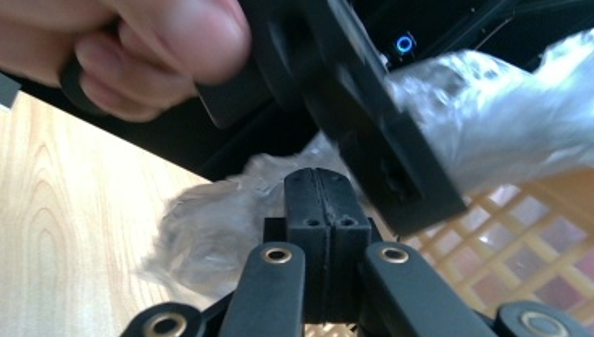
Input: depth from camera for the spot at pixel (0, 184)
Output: Maybe 0.247m.
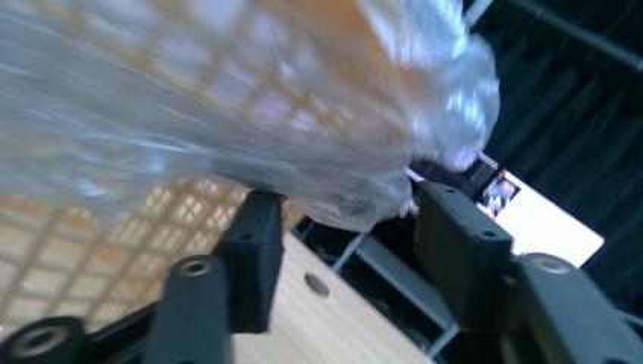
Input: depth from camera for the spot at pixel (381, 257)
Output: Maybe 2.133m.
